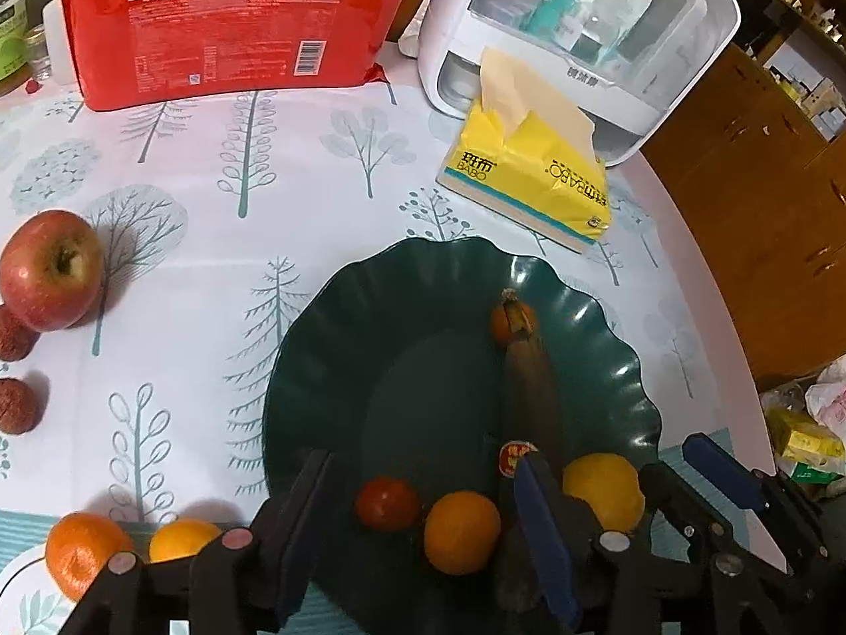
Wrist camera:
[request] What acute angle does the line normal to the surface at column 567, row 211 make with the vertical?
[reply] Around 84 degrees
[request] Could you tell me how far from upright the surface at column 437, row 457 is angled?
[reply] Around 87 degrees
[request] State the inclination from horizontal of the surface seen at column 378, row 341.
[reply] Around 21 degrees
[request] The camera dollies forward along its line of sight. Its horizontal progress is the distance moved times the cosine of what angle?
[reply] Around 55 degrees
